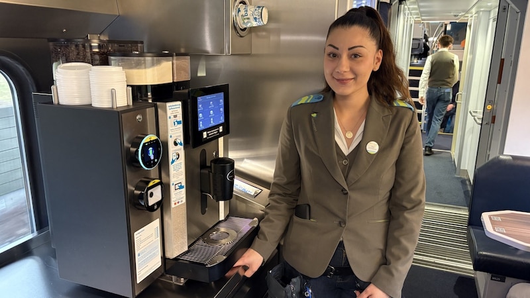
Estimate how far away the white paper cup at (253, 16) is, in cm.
136.0
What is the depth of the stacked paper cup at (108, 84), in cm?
97.7
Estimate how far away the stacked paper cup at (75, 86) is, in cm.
100.6
